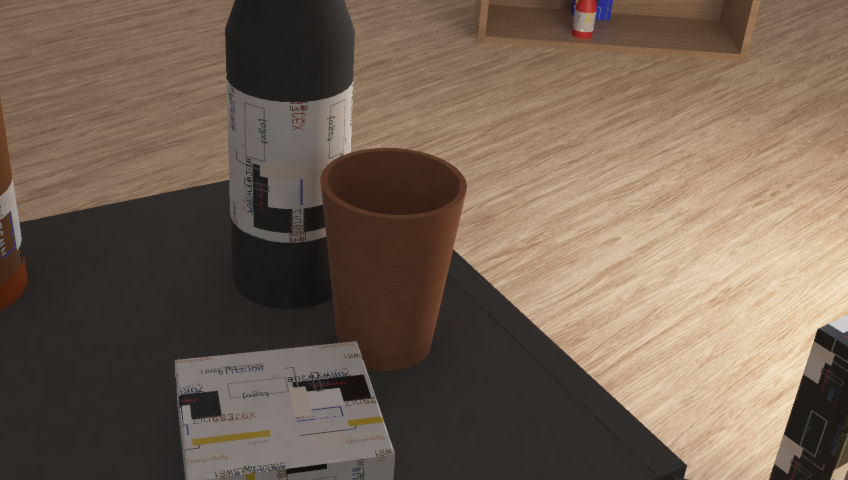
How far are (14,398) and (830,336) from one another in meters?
0.693

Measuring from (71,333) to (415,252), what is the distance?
0.178 m

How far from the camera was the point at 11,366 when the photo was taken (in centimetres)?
49.6

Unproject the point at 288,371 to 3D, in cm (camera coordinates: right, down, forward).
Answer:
(-5.8, 5.6, 46.3)

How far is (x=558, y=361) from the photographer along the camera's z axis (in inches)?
20.74

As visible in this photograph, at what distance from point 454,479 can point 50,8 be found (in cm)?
202.7

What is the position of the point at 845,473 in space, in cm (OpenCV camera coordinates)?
(38.3, 21.2, 97.9)

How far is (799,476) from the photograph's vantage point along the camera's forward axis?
0.994 meters

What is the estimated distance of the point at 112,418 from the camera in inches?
18.55

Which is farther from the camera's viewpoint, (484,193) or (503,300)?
(484,193)

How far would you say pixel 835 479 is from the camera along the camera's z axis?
97.2 centimetres

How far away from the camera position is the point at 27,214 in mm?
1541

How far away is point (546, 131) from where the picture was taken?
189.3 centimetres

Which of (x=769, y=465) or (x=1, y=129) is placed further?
(x=769, y=465)

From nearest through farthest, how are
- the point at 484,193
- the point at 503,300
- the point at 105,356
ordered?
the point at 105,356
the point at 503,300
the point at 484,193

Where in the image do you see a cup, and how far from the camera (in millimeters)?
(390,250), 467 millimeters

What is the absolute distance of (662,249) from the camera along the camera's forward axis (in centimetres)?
157.9

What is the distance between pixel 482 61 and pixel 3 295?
169.3 centimetres
